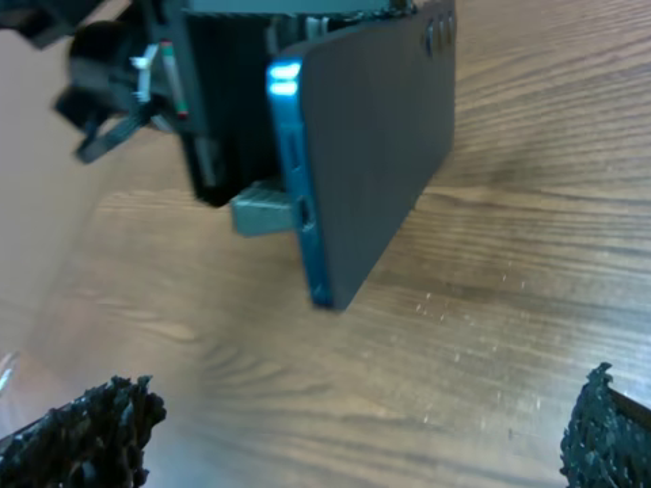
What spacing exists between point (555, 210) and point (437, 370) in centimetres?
12.6

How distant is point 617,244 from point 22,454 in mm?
268

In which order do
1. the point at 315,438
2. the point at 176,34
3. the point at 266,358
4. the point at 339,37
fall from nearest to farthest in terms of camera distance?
the point at 339,37, the point at 176,34, the point at 315,438, the point at 266,358

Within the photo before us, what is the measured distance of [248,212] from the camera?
0.662 feet

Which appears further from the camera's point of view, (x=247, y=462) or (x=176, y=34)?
(x=247, y=462)

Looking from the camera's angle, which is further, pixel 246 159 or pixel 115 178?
pixel 115 178

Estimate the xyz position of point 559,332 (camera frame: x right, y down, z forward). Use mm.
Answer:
(132, 50, 236)

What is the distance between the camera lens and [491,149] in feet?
1.034

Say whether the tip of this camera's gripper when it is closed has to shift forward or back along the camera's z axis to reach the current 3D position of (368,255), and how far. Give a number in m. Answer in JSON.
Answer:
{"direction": "forward", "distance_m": 0.050}

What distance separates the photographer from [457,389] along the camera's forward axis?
0.261 metres

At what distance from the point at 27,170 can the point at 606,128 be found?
0.817 meters

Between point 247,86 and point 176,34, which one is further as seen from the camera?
point 247,86

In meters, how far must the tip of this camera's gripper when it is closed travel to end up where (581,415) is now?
0.046

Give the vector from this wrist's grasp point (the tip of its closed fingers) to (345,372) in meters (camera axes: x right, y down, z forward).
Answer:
(0.007, 0.059, 0.227)

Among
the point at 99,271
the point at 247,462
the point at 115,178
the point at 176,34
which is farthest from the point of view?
the point at 115,178

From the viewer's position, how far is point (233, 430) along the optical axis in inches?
14.62

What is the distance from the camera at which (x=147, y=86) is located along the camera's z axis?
8.47 inches

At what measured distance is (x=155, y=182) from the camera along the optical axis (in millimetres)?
691

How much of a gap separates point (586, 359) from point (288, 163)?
0.202 metres

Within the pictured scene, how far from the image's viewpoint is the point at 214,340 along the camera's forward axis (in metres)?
0.437

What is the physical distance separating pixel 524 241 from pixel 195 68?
0.212 meters

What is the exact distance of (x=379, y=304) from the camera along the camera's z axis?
32.6 cm

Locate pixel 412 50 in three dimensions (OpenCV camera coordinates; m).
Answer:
(0.033, -0.073, 0.163)

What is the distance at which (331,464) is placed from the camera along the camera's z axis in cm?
29.9

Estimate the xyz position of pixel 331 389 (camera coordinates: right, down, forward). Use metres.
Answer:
(0.005, 0.107, 0.323)

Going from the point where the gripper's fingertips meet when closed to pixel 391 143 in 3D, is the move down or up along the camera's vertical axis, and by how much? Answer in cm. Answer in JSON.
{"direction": "up", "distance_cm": 7.1}

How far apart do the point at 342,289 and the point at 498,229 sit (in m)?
0.193
